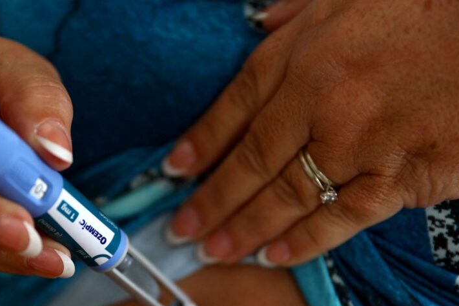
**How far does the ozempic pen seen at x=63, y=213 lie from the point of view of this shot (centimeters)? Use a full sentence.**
The ozempic pen seen at x=63, y=213 sits 33.8 centimetres from the camera.

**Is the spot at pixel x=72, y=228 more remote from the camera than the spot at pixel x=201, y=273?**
no

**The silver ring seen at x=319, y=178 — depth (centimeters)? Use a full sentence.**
From where the picture was taken, the silver ring seen at x=319, y=178 is about 40.0 centimetres away.

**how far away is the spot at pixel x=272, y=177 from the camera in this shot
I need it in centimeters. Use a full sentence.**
The camera's distance to the spot at pixel x=272, y=177 comes out to 42.2 centimetres.

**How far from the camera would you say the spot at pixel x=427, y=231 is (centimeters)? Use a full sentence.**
From the lens, the spot at pixel x=427, y=231 is about 40.2 centimetres away.

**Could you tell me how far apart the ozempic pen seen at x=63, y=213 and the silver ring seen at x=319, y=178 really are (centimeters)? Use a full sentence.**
Going straight from the ozempic pen seen at x=63, y=213 to the silver ring seen at x=319, y=178 covers 12.4 centimetres.

